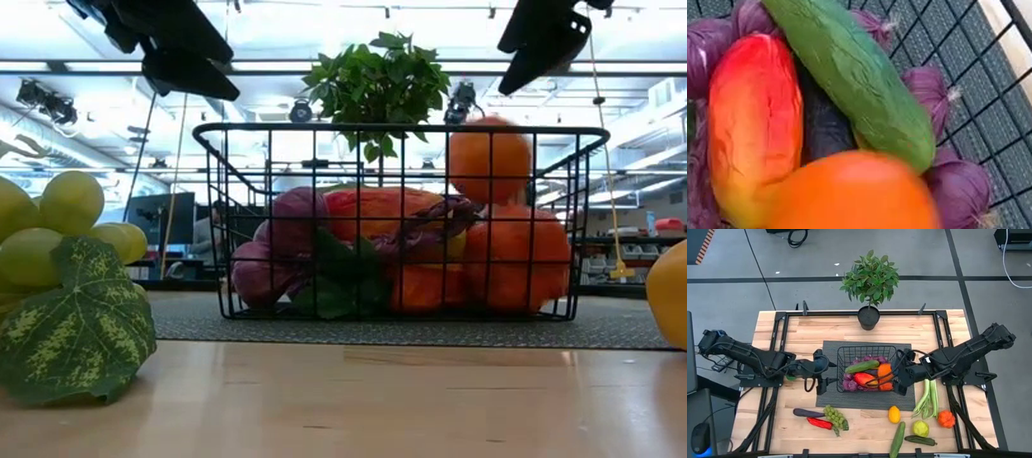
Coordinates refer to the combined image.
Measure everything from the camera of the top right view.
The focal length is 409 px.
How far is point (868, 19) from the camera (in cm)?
27.7
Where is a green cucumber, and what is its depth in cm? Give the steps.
Position in the image: (843, 53)
Edges: (821, 87), (878, 46)
Apparent span = sqrt((878 - 821)**2 + (87 - 46)**2) = 70 px
Actual span ~ 3.9 cm
Distance = focal length * actual span / apparent span = 409 * 3.9 / 70 = 22.8 cm
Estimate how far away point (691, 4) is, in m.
0.368
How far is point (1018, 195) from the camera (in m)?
0.323
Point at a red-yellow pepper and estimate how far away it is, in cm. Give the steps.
Position in the image: (750, 122)
Edges: (709, 132), (803, 132)
Apparent span = 803 - 709 = 94 px
Actual span ~ 5.5 cm
Distance = focal length * actual span / apparent span = 409 * 5.5 / 94 = 23.9 cm
